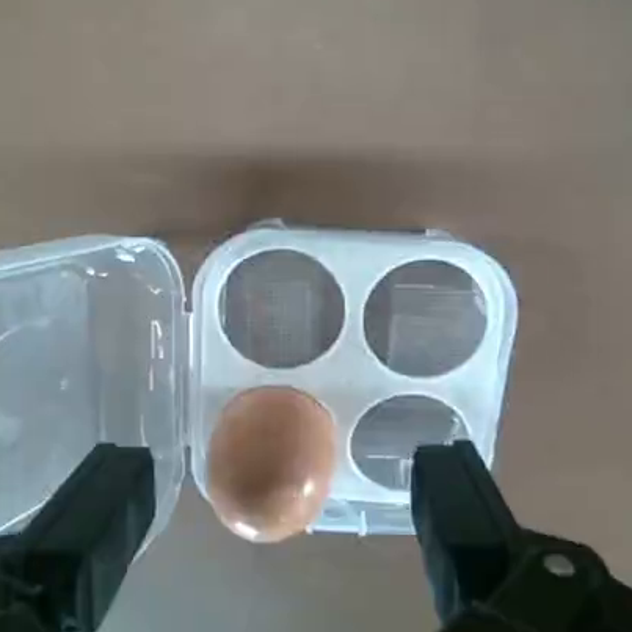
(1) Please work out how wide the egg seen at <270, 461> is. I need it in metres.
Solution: Around 0.041 m
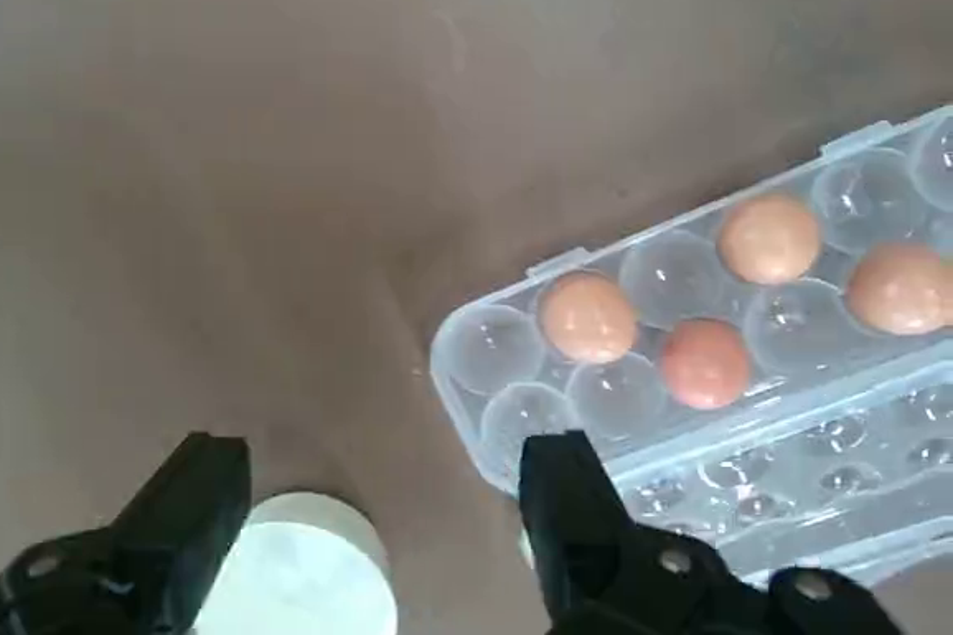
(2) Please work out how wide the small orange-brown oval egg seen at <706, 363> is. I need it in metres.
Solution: Around 0.041 m
